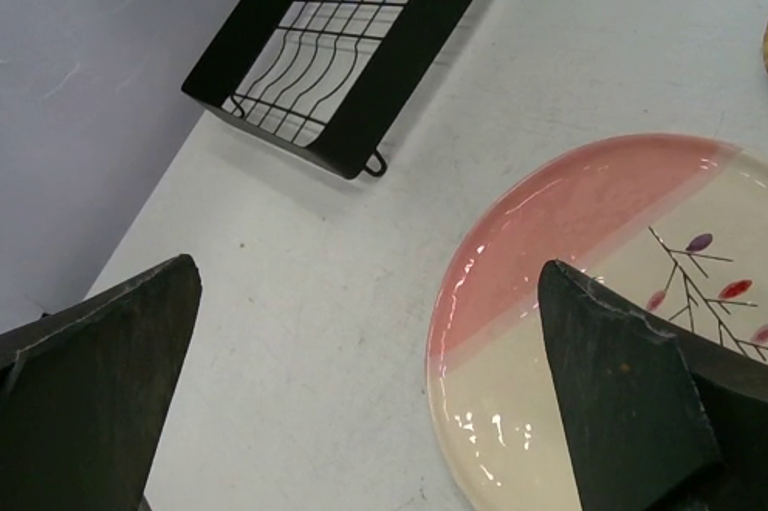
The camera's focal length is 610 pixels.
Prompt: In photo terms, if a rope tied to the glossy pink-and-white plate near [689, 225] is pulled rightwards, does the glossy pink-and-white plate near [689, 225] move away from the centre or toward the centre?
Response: away from the centre

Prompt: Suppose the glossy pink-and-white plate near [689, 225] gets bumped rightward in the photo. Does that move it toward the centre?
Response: no

